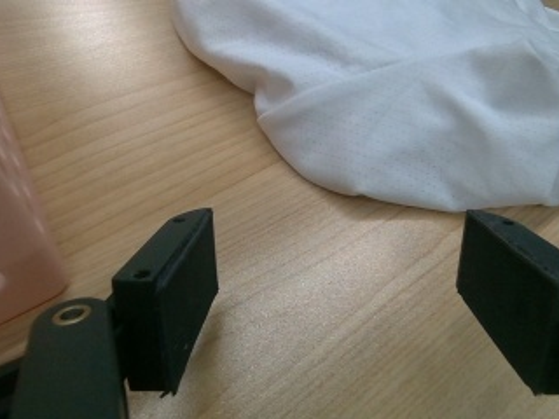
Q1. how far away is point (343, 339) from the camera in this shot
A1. 11.0 cm.

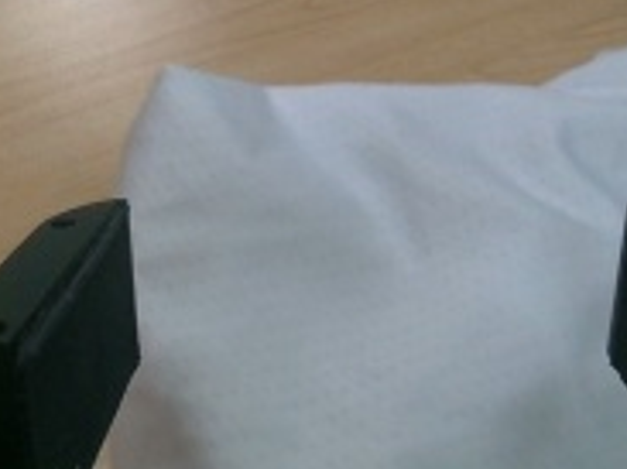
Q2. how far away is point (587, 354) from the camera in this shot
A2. 11.8 cm.

